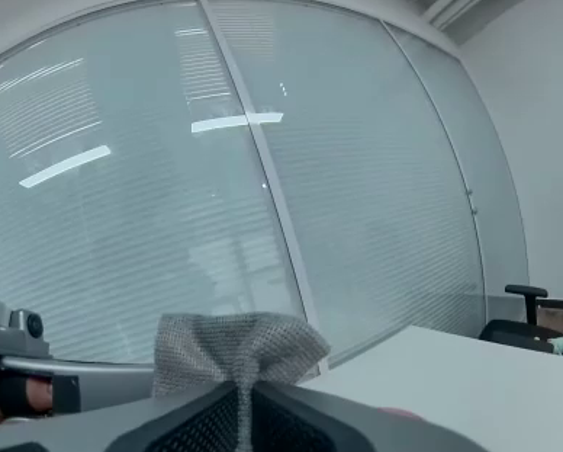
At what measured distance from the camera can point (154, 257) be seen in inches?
19.03

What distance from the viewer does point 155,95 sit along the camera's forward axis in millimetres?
564

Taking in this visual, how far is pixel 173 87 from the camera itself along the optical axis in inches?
23.13

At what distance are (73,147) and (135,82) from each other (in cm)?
27.6

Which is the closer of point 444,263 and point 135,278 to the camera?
point 135,278

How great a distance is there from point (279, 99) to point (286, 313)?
672 mm

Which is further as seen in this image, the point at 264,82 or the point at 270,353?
the point at 264,82

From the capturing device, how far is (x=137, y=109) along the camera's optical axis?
537 mm

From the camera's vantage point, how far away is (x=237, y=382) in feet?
0.29

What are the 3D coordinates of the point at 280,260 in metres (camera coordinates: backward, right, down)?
(-0.595, -0.001, 0.095)

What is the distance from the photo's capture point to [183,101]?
59.0cm

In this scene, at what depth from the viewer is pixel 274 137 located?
0.67 metres

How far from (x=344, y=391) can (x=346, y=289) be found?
293 mm

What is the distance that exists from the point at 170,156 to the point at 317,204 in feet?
1.44

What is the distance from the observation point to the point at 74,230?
42.0 cm

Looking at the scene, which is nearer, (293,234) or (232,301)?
(232,301)

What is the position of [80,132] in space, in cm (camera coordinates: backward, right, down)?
(-46.7, -55.4, -29.6)
